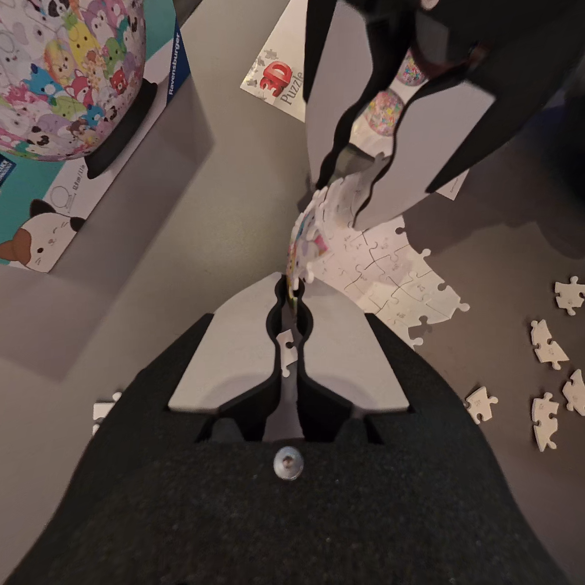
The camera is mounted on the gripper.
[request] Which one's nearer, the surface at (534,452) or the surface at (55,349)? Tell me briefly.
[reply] Going with the surface at (55,349).
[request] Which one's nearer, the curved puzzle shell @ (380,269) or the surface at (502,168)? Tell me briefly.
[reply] Going with the curved puzzle shell @ (380,269).
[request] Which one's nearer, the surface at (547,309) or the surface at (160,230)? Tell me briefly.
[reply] Going with the surface at (160,230).
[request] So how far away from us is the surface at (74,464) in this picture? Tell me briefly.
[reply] Roughly 0.160m.
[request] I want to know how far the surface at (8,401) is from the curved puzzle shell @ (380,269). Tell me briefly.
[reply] Just about 0.270m.
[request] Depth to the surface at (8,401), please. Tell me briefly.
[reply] About 0.159m.
